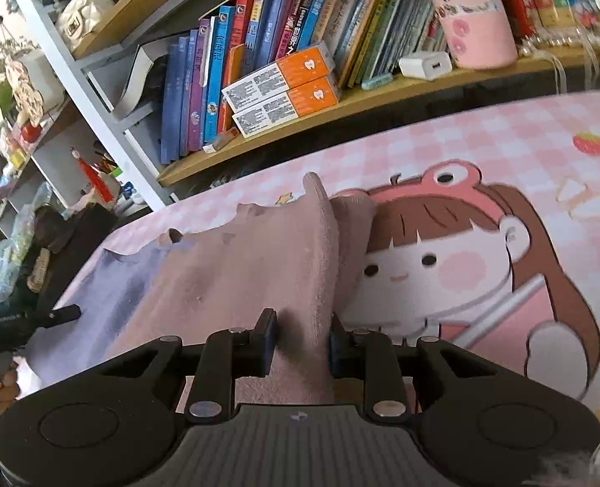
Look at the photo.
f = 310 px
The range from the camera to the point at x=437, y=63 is 28.4 cm.
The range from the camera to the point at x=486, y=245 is 16.0 cm.
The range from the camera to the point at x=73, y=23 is 29.8 cm.
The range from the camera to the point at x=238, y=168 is 47.2 cm.
